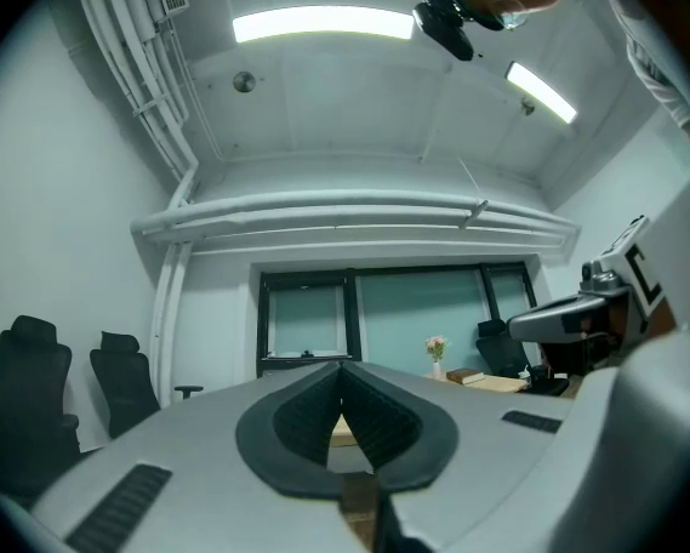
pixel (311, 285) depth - 1.840 metres
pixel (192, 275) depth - 1.509 metres
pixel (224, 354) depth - 1.304 metres
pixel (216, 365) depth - 1.264 metres
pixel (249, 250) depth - 1.626 metres
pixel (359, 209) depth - 1.415 metres
